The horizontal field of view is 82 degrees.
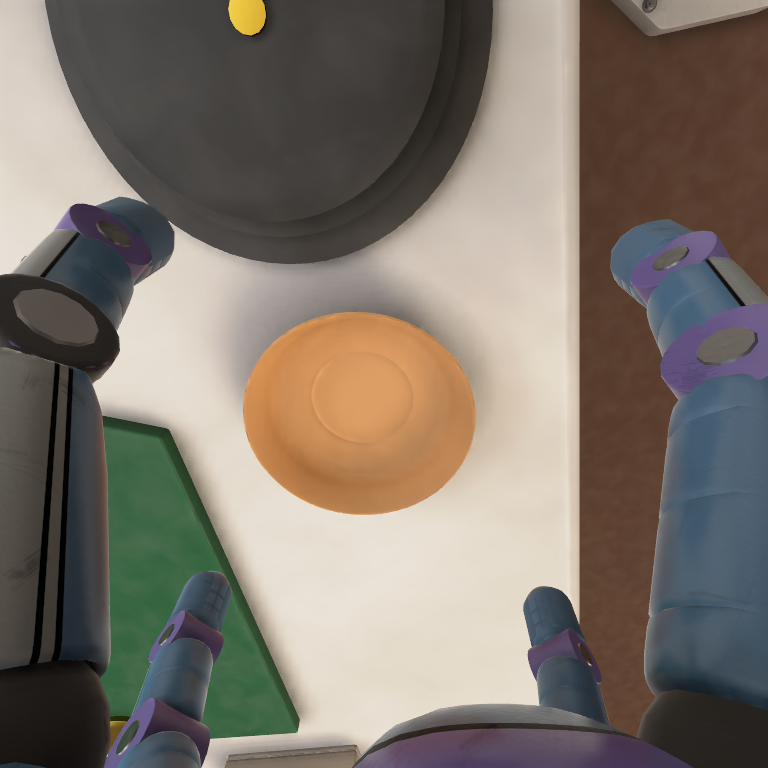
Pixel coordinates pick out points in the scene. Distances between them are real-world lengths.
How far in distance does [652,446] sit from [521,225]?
1.173 metres

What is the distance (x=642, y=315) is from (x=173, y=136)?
113.2 cm

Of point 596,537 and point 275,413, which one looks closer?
point 275,413

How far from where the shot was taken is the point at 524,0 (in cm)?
27.4

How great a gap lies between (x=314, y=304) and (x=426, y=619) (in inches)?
15.52

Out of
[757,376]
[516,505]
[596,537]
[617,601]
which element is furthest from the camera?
[617,601]

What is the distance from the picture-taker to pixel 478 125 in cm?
30.3

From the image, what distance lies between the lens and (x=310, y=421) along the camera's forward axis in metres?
0.395

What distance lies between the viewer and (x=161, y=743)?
12.4cm

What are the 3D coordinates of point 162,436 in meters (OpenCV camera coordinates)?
(-0.203, 0.048, 0.399)

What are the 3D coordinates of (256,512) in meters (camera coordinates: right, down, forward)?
(-0.133, 0.134, 0.454)

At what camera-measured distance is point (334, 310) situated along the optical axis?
0.361 meters

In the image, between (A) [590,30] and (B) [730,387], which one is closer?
(B) [730,387]

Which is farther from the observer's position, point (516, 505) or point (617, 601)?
point (617, 601)

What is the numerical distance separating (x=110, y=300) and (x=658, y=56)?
3.836 feet

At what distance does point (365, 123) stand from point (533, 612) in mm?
273

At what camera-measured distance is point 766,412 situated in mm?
62

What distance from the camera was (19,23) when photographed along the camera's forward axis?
28.4 centimetres

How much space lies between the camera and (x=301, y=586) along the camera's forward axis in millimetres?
498

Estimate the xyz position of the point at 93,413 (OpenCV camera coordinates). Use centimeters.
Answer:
(-4.7, 0.5, 7.0)

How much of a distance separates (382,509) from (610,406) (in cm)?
102.6

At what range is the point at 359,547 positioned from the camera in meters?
0.471

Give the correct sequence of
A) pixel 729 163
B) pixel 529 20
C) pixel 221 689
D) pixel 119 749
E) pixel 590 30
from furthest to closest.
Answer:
pixel 729 163, pixel 590 30, pixel 221 689, pixel 529 20, pixel 119 749
